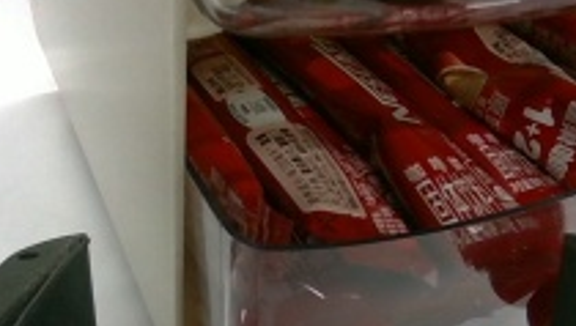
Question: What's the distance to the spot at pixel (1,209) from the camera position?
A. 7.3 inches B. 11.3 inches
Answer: A. 7.3 inches

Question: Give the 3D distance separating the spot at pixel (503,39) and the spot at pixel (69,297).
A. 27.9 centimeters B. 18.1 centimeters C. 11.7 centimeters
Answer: C. 11.7 centimeters

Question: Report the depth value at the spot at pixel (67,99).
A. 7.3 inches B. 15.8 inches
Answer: A. 7.3 inches

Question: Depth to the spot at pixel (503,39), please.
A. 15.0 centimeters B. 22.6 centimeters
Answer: A. 15.0 centimeters

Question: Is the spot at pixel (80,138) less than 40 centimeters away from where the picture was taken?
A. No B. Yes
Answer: B. Yes

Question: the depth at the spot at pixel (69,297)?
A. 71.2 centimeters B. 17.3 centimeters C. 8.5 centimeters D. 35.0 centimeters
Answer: C. 8.5 centimeters

